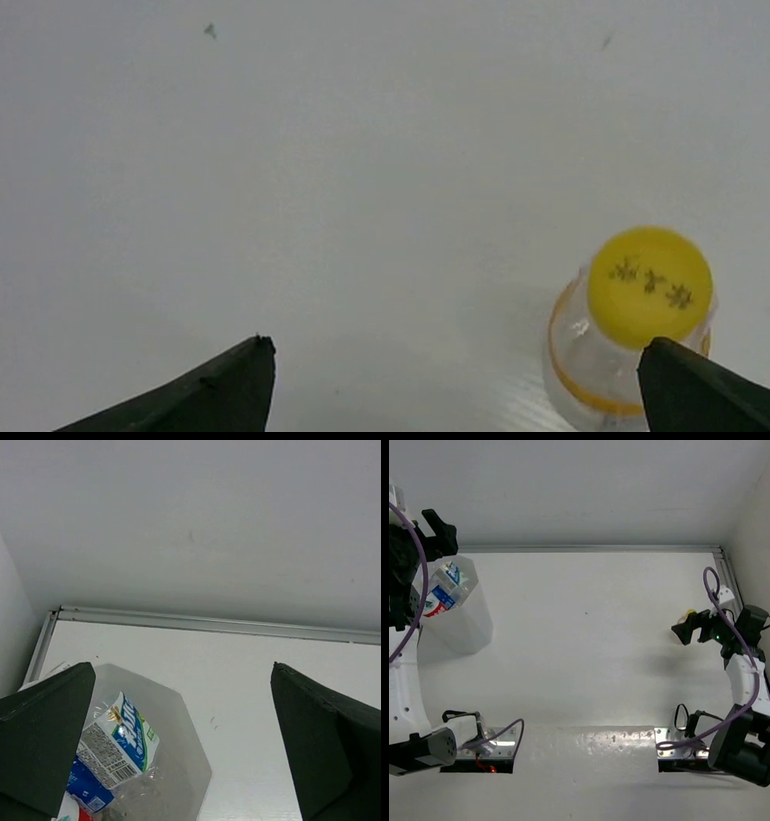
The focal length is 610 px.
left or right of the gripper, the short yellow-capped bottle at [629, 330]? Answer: I'm going with right.
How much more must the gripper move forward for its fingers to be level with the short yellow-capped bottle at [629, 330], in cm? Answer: Close to 0.8cm.
